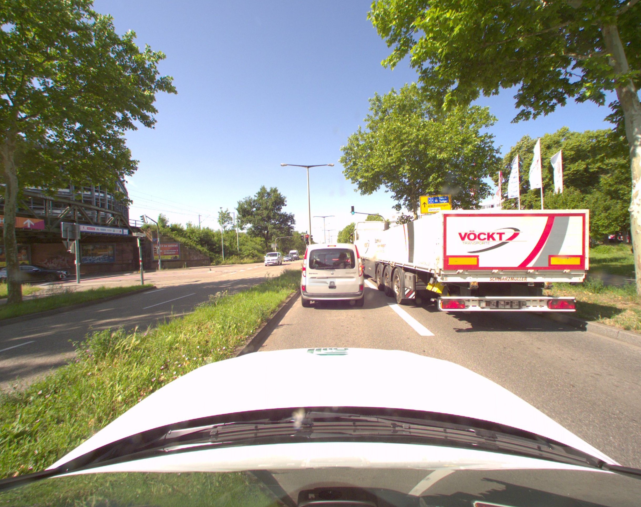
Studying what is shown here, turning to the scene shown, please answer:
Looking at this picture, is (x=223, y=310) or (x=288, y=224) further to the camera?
(x=288, y=224)

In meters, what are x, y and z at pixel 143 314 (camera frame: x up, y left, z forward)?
(-1.73, 5.09, 7.43)

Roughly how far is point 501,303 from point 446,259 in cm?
139

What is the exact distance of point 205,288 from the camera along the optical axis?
43.1ft

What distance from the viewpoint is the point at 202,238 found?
1821 inches

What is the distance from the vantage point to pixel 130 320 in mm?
6852

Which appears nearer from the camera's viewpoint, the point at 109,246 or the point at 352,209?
the point at 352,209

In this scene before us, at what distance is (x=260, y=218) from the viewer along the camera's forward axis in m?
70.6

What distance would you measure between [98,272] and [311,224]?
32873 mm

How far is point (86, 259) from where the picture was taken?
3588 centimetres

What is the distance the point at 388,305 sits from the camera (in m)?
7.05

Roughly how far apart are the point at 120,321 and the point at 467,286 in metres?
9.36

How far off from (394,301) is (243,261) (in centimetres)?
4436

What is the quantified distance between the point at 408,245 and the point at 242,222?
7163 centimetres

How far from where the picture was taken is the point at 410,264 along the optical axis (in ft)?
18.8

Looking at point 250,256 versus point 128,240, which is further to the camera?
point 250,256

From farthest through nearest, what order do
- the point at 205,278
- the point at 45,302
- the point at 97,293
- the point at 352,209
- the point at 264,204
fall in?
the point at 264,204, the point at 352,209, the point at 205,278, the point at 97,293, the point at 45,302

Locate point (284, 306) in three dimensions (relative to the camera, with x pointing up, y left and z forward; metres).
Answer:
(-1.39, 0.94, 6.84)

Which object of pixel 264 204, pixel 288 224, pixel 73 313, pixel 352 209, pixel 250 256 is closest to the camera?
pixel 73 313

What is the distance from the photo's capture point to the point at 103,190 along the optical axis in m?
13.1

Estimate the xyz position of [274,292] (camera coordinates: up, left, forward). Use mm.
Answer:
(-1177, 1395, 7845)

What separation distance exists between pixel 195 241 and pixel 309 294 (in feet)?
147

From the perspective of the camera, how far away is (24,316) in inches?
313
